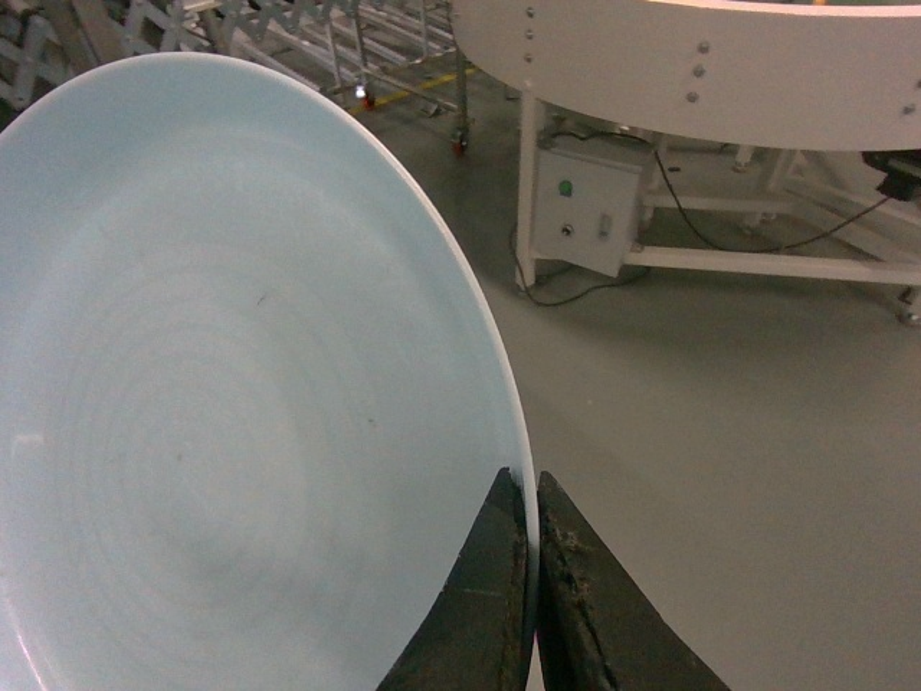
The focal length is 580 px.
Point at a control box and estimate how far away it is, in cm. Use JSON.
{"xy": [593, 179], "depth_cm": 139.9}
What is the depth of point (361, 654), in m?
0.11
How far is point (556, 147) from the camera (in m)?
1.42
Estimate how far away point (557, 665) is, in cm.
7.8
